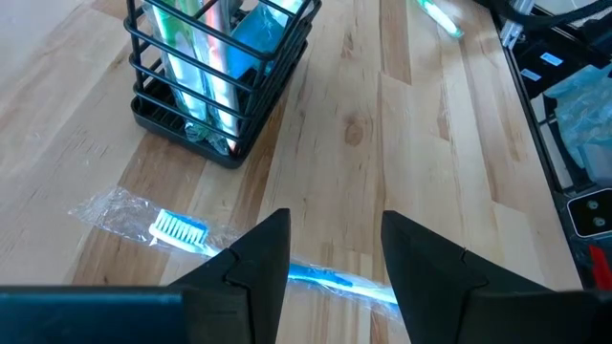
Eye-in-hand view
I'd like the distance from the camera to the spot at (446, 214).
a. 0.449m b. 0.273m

b.

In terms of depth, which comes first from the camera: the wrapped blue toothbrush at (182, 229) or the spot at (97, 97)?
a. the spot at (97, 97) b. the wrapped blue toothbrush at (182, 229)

b.

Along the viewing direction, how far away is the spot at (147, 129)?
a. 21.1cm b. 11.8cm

a.

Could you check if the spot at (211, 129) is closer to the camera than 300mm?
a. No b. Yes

b.

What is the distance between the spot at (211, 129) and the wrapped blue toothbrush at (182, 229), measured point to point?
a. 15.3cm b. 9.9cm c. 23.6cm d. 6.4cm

d.

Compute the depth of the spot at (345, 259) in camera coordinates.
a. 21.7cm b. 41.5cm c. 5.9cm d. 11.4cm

a.

